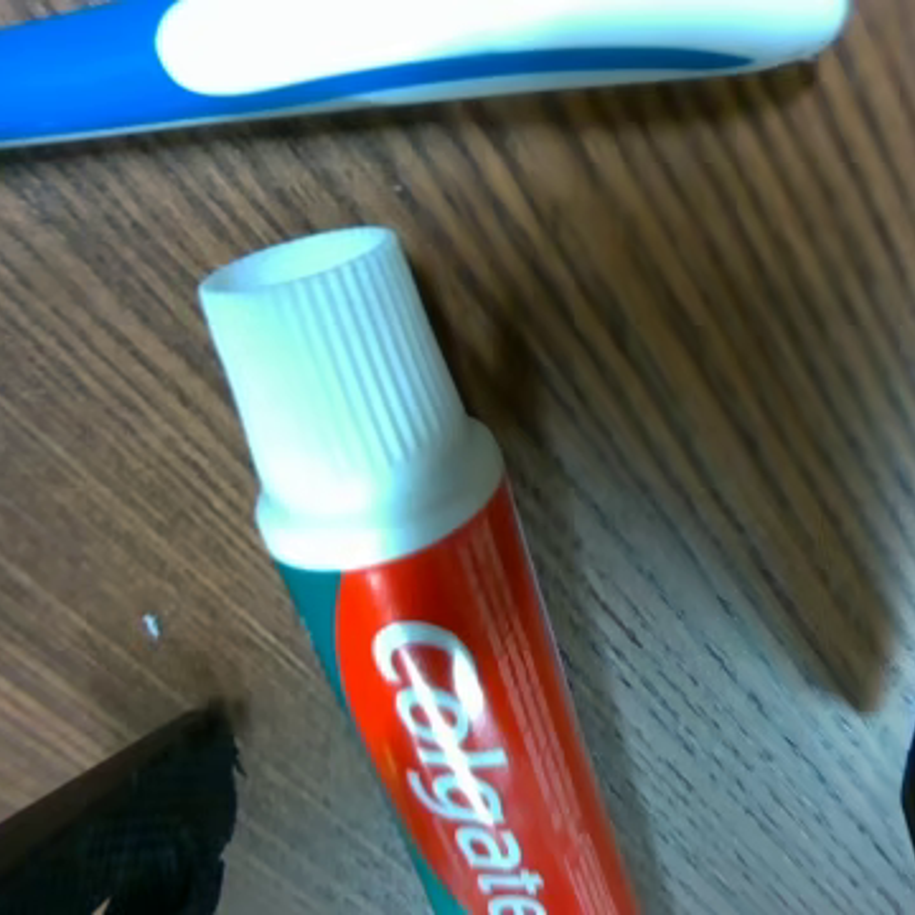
To reach the toothbrush at [130, 64], the hand has to go left.
Seen from the wrist camera, the toothbrush at [130, 64] sits off the gripper axis vertically, at 7.2cm up.
